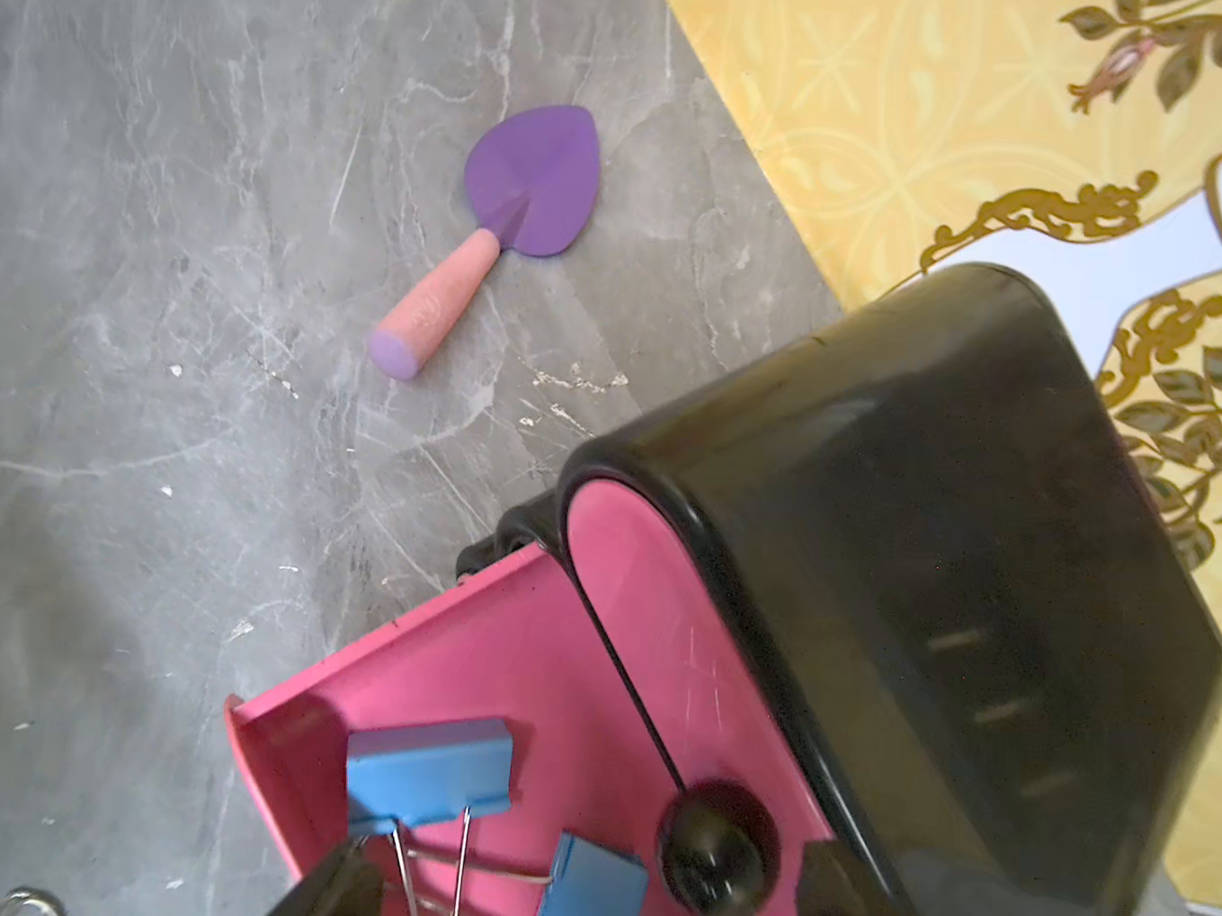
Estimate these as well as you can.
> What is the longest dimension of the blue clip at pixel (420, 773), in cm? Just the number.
5.0
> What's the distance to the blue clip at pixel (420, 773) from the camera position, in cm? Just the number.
18.8
